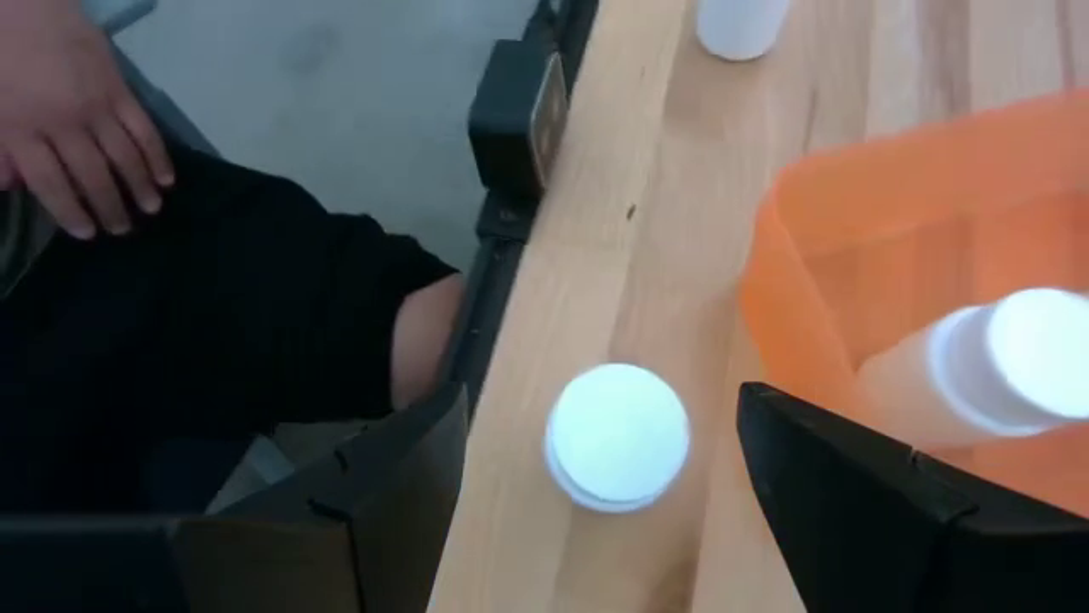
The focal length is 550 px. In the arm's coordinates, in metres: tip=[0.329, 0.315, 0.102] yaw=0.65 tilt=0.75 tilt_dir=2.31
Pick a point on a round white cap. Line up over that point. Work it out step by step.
Round white cap: pixel (618, 423)
Spot straight below the gripper: (600, 430)
Gap right in the image ≈ 0.005 m
Gap up in the image ≈ 0.001 m
Image right, in the arm's axes = (cos(yaw), sin(yaw)) = (cos(0.65), sin(0.65)) = (0.796, 0.605)
Image up, in the arm's axes = (-sin(yaw), cos(yaw)) = (-0.605, 0.796)
Move = gap right × image right + gap up × image up = 0.005 × (0.796, 0.605) + 0.001 × (-0.605, 0.796) = (0.003, 0.004) m
Goal = tip + move = (0.329, 0.315) + (0.003, 0.004) = (0.332, 0.319) m
Length of the move = √(0.003² + 0.004²) = 0.005 m
Lined up already (within 0.02 m)? 0.005 < 0.02, so yes
